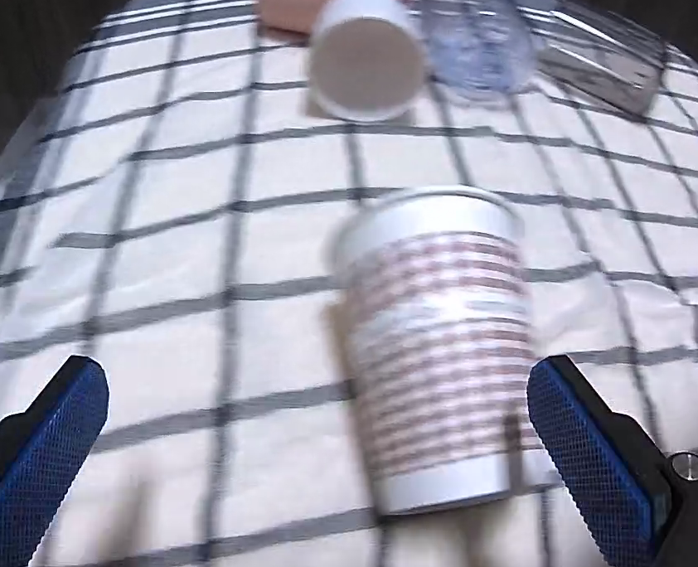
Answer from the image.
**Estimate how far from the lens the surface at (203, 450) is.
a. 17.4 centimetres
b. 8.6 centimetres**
a

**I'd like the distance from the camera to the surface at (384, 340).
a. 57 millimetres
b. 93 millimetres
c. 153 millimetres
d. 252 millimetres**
c

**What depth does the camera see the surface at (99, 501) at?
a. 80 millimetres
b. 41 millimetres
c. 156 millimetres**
c

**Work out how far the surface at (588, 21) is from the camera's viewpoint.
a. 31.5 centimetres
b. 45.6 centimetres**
a

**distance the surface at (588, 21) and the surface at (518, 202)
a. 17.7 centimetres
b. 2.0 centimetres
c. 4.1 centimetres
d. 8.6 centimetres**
a

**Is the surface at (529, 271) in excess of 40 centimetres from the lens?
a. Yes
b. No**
b

